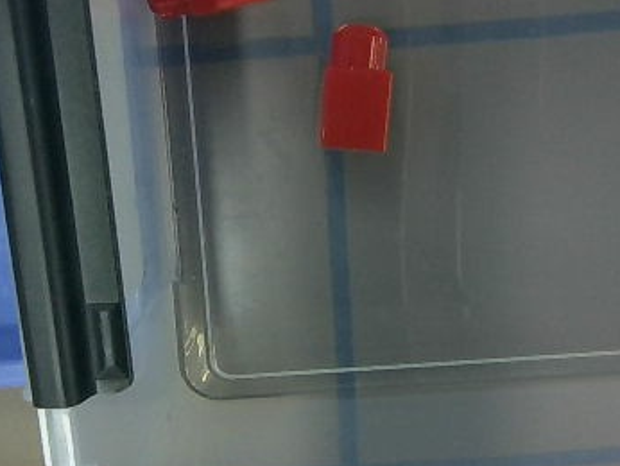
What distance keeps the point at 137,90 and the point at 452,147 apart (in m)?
0.16

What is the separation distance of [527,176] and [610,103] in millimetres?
54

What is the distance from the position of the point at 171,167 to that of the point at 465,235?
156mm

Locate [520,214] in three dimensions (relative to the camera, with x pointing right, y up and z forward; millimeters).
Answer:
(108, 10, 438)

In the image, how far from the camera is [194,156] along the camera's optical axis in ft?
1.38

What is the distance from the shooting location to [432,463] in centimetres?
46.4

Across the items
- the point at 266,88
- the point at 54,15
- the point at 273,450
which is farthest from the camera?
the point at 273,450

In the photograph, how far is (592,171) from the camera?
17.13 inches

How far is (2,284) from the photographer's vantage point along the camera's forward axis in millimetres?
427

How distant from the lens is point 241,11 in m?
0.41

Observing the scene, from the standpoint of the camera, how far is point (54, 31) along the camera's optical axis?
24.1cm

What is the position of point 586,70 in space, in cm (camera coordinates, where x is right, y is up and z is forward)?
(13.8, 8.1, 42.4)

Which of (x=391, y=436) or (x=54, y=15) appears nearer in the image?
(x=54, y=15)

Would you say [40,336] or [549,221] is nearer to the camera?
[40,336]

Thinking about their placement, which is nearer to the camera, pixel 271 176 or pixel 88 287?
pixel 88 287

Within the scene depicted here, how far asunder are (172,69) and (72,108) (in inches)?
6.66

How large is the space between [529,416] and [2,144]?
0.33 metres

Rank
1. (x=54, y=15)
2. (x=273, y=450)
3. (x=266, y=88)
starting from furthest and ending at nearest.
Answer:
1. (x=273, y=450)
2. (x=266, y=88)
3. (x=54, y=15)

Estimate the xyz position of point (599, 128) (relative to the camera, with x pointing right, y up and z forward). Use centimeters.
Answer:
(14.6, 5.3, 43.0)

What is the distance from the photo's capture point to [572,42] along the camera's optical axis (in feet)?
1.38

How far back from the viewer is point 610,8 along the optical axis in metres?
0.42

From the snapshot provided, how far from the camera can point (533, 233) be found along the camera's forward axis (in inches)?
17.34

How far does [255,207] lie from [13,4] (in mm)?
209
